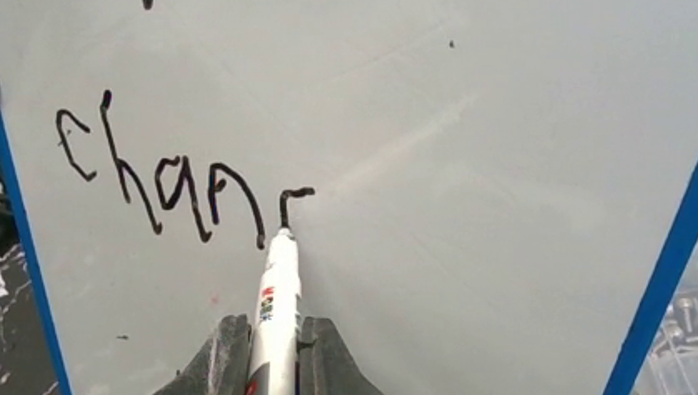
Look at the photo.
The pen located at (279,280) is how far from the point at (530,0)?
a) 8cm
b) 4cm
a

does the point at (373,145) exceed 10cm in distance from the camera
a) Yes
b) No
a

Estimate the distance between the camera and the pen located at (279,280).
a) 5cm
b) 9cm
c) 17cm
c

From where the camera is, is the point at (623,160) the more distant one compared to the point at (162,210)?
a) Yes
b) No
b

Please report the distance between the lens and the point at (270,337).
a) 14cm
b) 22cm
a

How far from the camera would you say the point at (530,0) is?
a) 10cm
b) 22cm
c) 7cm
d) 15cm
d

